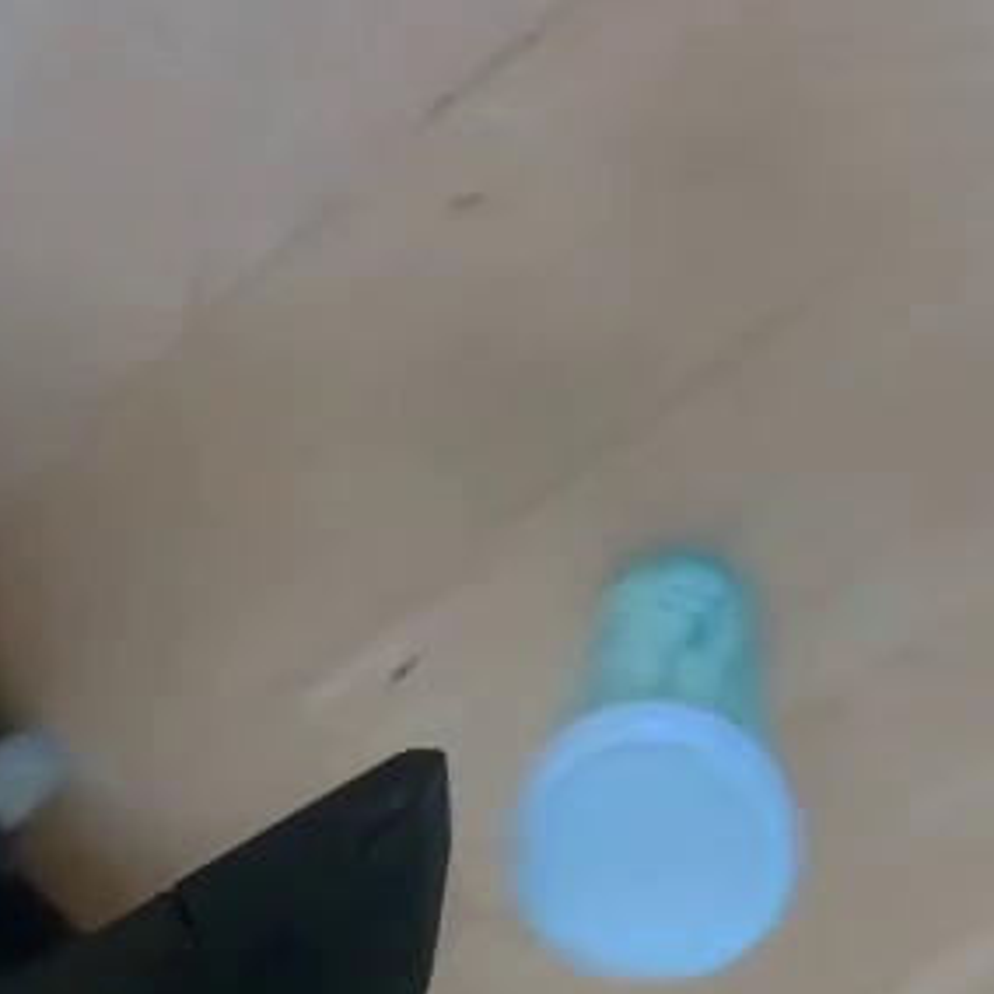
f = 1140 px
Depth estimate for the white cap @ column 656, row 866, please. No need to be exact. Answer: Approx. 11 centimeters.
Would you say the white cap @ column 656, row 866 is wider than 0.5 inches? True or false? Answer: True.
